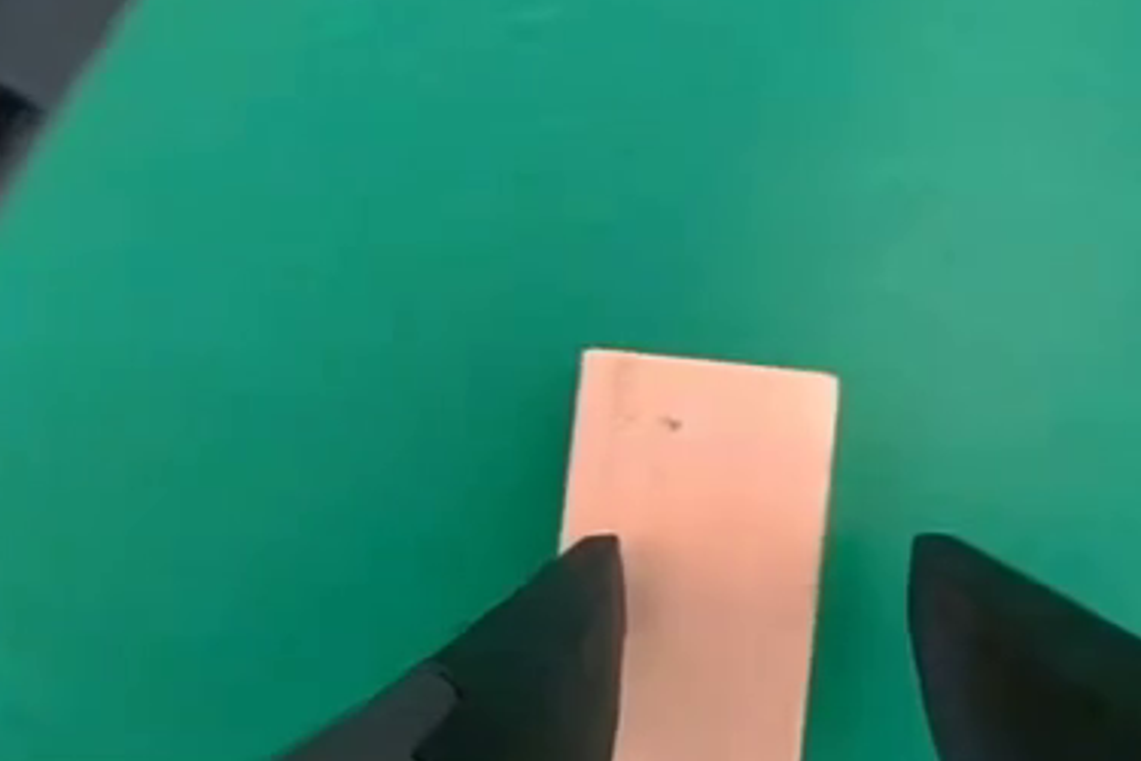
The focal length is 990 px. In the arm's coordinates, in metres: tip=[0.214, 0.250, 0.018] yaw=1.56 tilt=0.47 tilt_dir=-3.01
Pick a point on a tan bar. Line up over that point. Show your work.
Tan bar: at (707, 613)
Where the gripper would land: (757, 576)
Error right in the picture ≈ -0.006 m
Error up in the picture ≈ -0.003 m
Picture right, in the arm's axes = (cos(yaw), sin(yaw)) = (cos(1.56), sin(1.56)) = (0.011, 1.000)
Picture up, in the arm's axes = (-sin(yaw), cos(yaw)) = (-1.000, 0.011)
Move = error right * picture right + error up * picture up = -0.006 * (0.011, 1.000) + (-0.003) * (-1.000, 0.011) = (0.003, -0.006) m
New position = tip + move = (0.214, 0.250) + (0.003, -0.006) = (0.217, 0.244) m
Length of the move = sqrt(0.003^2 + (-0.006)^2) = 0.007 m
Lined up already (within 0.02 m)? 0.007 < 0.02, so yes
